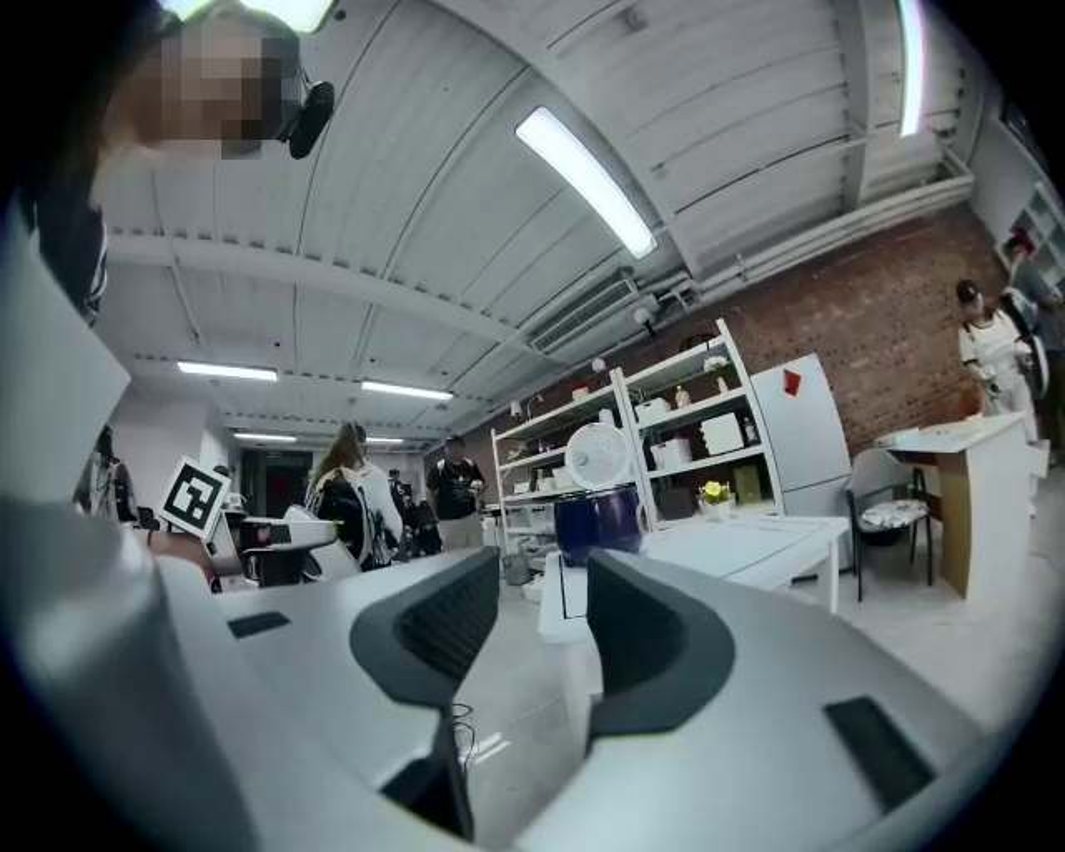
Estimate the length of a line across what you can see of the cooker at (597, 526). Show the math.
Physical span ≈ 24.1 cm
Edges: (556, 534), (638, 520)
Span in the image = √((638 − 556)² + (534 − 520)²) = 83 px
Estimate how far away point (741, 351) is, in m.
1.913
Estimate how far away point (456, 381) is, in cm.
364.5
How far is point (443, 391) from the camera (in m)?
3.108
